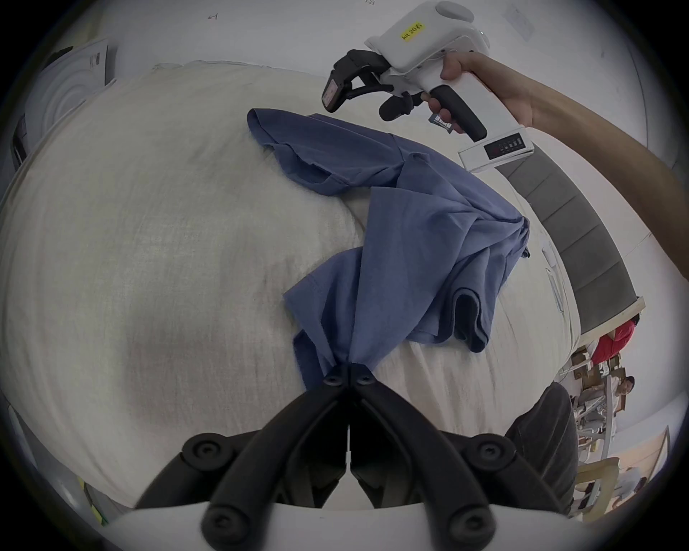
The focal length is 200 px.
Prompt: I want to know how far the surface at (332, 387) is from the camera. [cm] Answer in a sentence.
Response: I'd say 8.3 centimetres.

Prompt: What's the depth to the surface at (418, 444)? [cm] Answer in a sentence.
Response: It's 4.5 centimetres away.

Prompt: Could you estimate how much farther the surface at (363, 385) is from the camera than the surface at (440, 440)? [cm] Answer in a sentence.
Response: The surface at (363, 385) is farther by 3.9 centimetres.

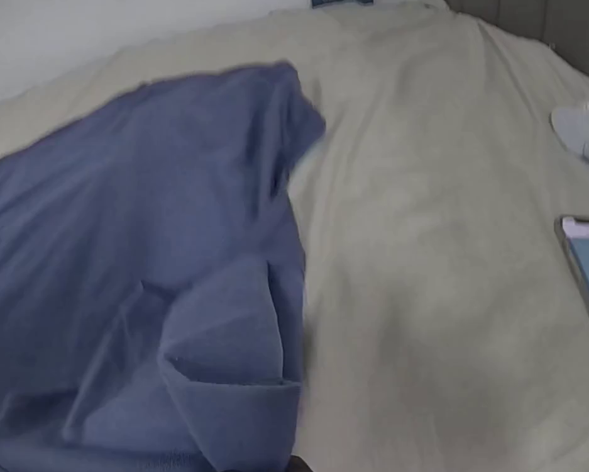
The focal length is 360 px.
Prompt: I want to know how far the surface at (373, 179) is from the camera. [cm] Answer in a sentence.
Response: I'd say 28.5 centimetres.

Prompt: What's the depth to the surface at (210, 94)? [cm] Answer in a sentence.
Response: It's 37.3 centimetres away.

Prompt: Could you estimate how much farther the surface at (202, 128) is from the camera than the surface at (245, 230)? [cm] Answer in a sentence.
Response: The surface at (202, 128) is farther by 9.1 centimetres.

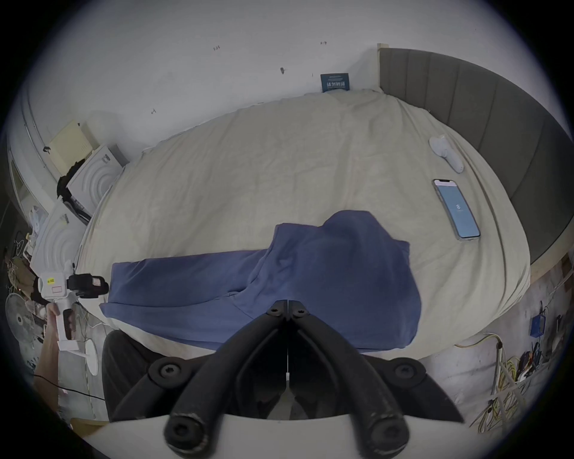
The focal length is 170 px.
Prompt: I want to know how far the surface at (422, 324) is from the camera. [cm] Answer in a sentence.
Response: I'd say 15.1 centimetres.

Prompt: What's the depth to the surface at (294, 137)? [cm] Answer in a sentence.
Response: It's 42.9 centimetres away.

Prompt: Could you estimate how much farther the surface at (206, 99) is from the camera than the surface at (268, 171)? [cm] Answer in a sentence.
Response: The surface at (206, 99) is farther by 45.0 centimetres.

